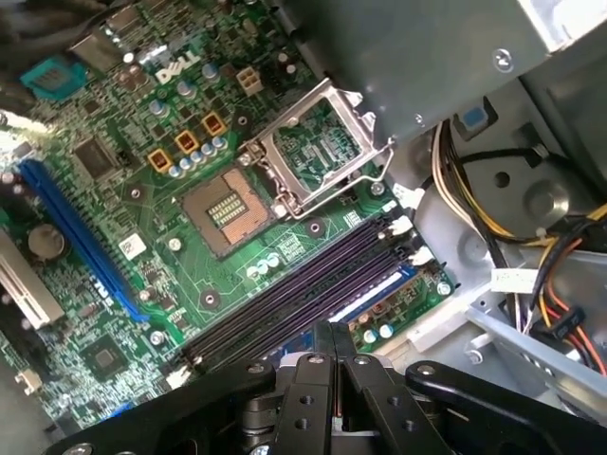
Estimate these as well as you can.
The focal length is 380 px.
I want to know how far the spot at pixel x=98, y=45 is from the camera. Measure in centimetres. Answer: ~20 centimetres
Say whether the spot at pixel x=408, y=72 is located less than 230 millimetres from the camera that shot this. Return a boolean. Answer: true
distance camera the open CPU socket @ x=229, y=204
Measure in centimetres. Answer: ~22 centimetres
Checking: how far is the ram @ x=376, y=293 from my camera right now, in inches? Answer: ~8 inches
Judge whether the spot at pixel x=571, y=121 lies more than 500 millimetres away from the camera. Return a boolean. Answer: false
